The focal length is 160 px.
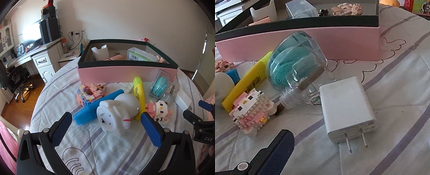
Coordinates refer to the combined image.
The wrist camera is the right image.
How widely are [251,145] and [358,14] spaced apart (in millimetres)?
205

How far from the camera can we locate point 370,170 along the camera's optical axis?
106mm

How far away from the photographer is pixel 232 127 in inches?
6.36

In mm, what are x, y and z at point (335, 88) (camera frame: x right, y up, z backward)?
(12, -1, -144)

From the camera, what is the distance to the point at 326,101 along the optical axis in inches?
5.43

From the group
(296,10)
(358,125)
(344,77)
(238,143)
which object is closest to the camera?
(358,125)

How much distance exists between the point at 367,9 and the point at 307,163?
1.039 ft

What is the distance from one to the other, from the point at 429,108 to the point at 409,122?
0.027 meters

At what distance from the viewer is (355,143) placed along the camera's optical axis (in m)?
0.125

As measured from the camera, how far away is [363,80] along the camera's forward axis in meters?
0.173

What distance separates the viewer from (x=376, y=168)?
10.6 cm

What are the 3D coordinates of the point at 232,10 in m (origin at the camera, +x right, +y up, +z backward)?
(-0.682, 0.525, -0.955)

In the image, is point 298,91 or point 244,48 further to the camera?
point 244,48

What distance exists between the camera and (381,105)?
14.4 centimetres

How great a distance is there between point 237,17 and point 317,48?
0.241m

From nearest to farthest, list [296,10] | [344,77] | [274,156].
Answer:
[274,156]
[344,77]
[296,10]

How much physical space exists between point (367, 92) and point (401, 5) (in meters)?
1.335

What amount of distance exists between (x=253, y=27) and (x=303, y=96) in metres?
0.132

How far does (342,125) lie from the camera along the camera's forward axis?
0.119 meters

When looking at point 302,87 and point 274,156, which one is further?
point 302,87

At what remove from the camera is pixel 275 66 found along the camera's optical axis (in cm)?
17.1

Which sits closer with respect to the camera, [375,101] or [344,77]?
[375,101]

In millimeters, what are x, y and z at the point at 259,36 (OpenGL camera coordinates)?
(-93, 70, -214)
